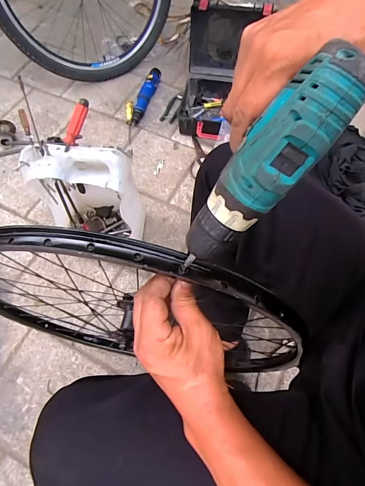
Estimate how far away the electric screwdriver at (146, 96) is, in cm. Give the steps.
Edge pixels: (158, 69), (132, 121)
True size parallel to the image plane ≈ 22.3 cm
Apparent size = sqrt((158 - 132)^2 + (121 - 69)^2) = 58 px
Focal length ≈ 320 px
Depth = focal length * true size / apparent size = 320 * 22.3 / 58 = 123.0 cm
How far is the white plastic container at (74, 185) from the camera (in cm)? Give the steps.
Edge pixels: (22, 176), (139, 196)
True size parallel to the image plane ≈ 30.6 cm
Apparent size = sqrt((139 - 22)^2 + (196 - 176)^2) = 119 px
Depth = focal length * true size / apparent size = 320 * 30.6 / 119 = 82.3 cm
